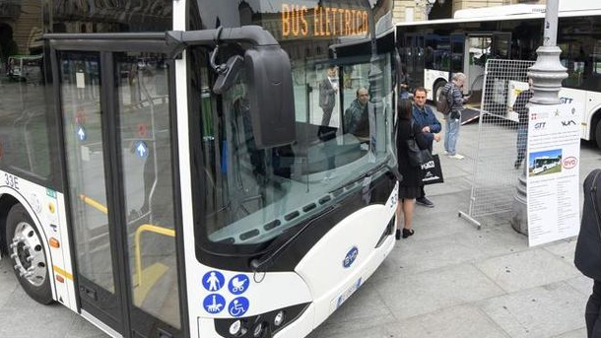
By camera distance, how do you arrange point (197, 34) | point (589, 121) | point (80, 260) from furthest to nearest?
point (589, 121) → point (80, 260) → point (197, 34)

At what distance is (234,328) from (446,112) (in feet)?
26.0

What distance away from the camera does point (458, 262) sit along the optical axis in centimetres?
570

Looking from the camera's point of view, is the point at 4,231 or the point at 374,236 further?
the point at 4,231

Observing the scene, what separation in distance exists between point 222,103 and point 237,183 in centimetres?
48

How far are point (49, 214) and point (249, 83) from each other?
2.58 meters

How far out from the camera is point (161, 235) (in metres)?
3.38

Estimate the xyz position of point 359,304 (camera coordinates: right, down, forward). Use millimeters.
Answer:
(545, 1246, 4907)

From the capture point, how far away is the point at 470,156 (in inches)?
420

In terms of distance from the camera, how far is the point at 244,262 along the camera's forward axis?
3.13m

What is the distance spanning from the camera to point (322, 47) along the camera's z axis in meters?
3.63

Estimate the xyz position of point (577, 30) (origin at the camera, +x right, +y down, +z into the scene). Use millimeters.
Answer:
(5863, -2937, 10679)

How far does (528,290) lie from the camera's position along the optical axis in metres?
5.03

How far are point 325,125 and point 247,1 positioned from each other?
127 centimetres

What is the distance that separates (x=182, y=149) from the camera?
2995 mm

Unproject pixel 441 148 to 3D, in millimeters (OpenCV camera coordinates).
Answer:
(3125, -459, 11495)

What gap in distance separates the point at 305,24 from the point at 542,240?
4176mm

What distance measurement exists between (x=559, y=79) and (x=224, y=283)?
15.6 feet

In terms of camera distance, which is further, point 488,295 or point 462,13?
point 462,13

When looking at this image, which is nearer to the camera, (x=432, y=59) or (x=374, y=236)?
(x=374, y=236)

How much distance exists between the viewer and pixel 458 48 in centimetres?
1556

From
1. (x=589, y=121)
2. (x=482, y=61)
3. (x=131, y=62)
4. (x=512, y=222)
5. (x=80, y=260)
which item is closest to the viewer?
(x=131, y=62)

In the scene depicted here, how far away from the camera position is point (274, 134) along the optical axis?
251 centimetres
